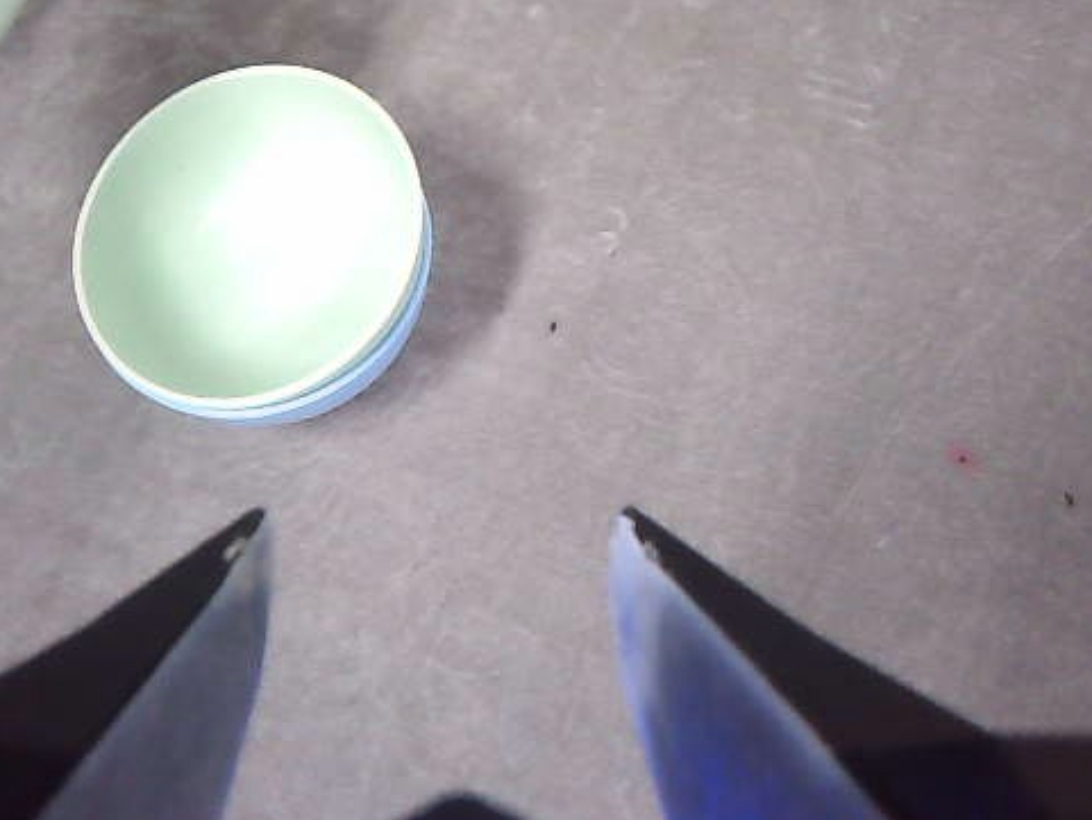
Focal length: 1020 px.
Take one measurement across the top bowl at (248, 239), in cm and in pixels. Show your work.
Physical size ~ 13.0 cm
Opposite edges: (78, 295), (419, 181)
Apparent size = sqrt((419 - 78)**2 + (295 - 181)**2) = 360 px
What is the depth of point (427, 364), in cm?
42.1
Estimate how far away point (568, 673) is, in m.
0.365
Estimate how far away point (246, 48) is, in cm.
50.5
